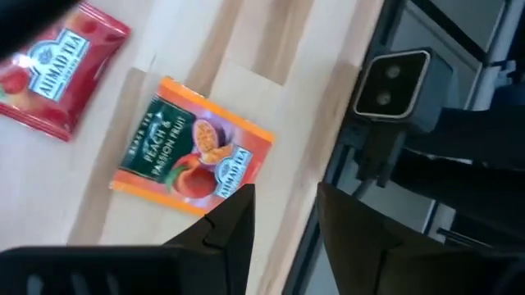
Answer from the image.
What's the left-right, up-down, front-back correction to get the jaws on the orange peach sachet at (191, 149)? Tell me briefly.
The orange peach sachet at (191, 149) is 0.052 metres left, 0.003 metres up and 0.048 metres forward.

